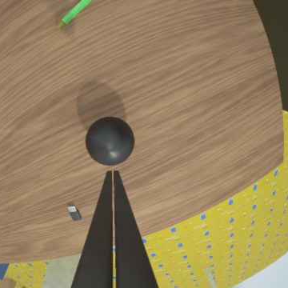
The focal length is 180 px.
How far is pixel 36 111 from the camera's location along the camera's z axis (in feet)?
0.662

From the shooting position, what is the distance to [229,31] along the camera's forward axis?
20.2 cm

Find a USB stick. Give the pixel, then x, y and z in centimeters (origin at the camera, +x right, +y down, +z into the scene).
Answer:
(74,213), at (-10.9, 11.4, 26.2)

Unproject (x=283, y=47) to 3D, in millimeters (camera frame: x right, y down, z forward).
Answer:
(407, -259, 353)

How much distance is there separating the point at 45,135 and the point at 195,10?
0.263m

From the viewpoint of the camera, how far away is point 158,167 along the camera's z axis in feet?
0.856

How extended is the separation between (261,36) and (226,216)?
6.030ft

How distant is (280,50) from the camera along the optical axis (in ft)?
1.219

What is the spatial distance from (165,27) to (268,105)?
0.686ft

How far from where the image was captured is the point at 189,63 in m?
0.213

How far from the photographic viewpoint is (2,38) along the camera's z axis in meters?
0.154

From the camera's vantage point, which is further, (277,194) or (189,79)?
(277,194)

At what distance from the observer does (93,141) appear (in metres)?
0.179

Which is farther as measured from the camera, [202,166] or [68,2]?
[202,166]

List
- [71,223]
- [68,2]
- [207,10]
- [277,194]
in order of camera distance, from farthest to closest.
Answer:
[277,194] → [71,223] → [207,10] → [68,2]

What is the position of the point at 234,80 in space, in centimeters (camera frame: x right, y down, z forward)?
(13.4, -8.9, 23.0)

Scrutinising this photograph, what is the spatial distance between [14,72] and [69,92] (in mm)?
85

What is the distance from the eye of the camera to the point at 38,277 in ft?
5.757

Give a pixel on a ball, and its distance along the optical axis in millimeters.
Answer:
(109, 141), 176 millimeters
